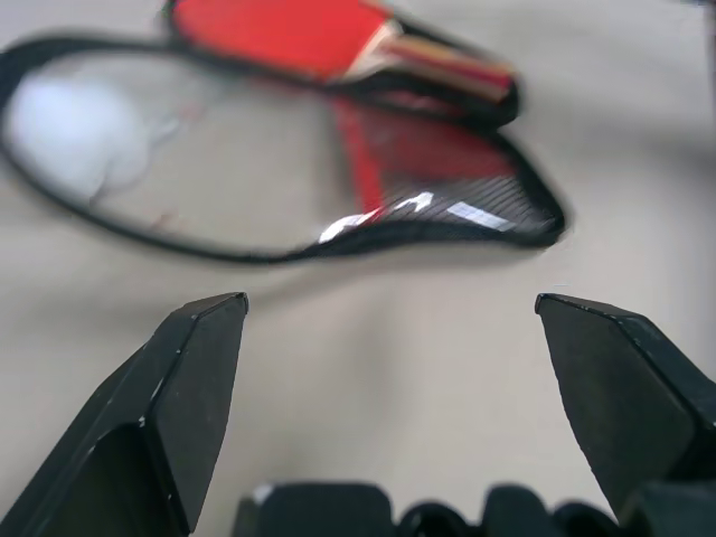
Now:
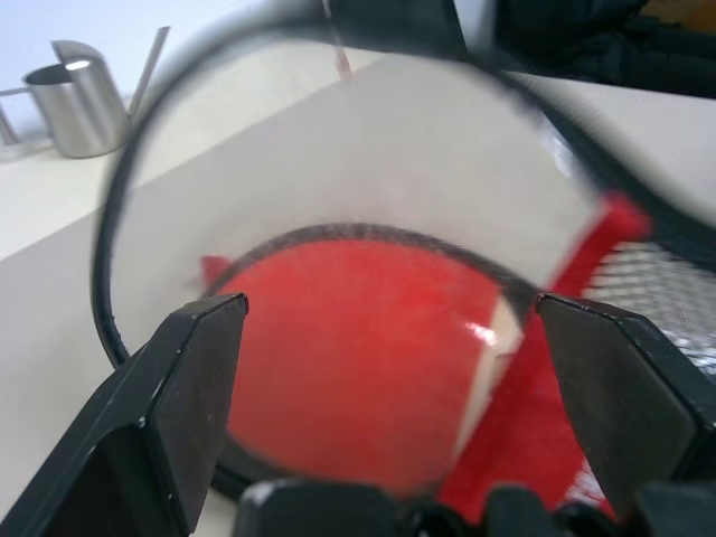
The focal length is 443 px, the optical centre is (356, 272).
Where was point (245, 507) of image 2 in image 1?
on the gripper
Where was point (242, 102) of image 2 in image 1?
out of view
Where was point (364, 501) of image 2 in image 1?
on the gripper
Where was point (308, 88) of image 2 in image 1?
out of view
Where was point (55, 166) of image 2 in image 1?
out of view
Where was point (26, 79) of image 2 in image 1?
out of view
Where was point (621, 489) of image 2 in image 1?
on the gripper
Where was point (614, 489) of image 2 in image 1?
on the gripper
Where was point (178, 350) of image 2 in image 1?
on the gripper
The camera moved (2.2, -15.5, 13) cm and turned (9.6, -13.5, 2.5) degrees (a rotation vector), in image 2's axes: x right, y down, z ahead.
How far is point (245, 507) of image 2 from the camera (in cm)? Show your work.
Same point in image 1: it moves with the camera, so can't triangulate
Depth ~ 4.8 cm
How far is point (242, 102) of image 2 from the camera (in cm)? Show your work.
Same point in image 1: out of view, so can't triangulate
Depth ~ 52.1 cm
